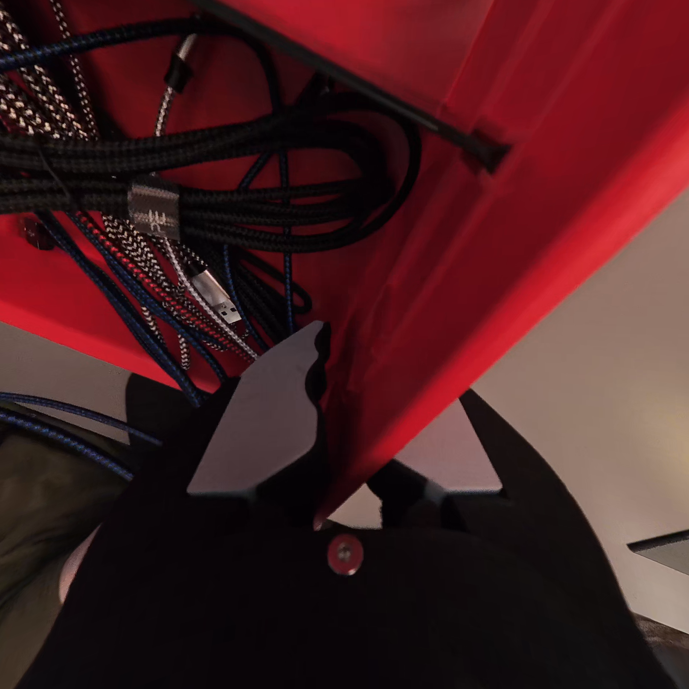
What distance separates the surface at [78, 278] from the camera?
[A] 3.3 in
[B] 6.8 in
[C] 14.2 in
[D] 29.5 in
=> B
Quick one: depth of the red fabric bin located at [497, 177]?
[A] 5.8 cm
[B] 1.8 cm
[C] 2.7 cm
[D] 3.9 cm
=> A
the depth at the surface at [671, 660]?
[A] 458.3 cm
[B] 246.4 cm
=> B
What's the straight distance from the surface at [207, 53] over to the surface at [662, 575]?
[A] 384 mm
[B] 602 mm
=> B
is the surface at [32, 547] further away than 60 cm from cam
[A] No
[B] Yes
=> A
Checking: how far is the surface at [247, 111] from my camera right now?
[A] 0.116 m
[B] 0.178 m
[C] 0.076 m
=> A
